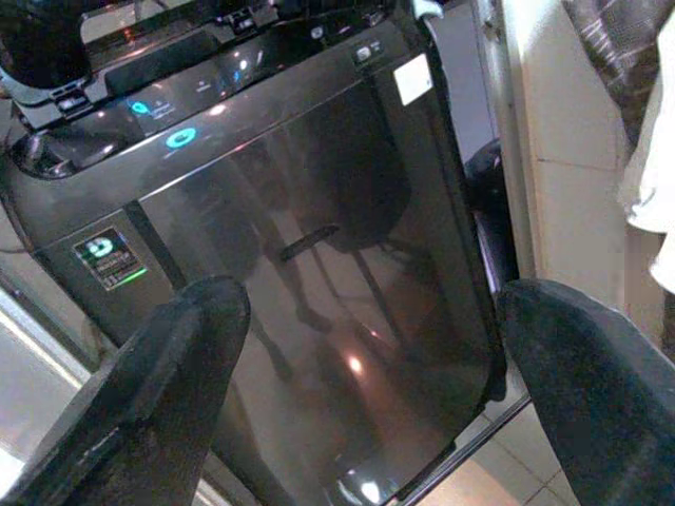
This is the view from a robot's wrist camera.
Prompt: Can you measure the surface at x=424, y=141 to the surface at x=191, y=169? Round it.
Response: ~33 cm

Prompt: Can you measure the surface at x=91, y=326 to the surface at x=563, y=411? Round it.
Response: ~49 cm

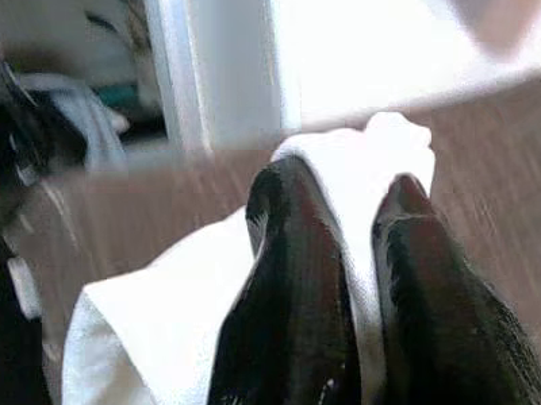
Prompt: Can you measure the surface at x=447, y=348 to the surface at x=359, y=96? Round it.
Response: ~29 cm

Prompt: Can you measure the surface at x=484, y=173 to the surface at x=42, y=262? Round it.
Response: ~24 cm

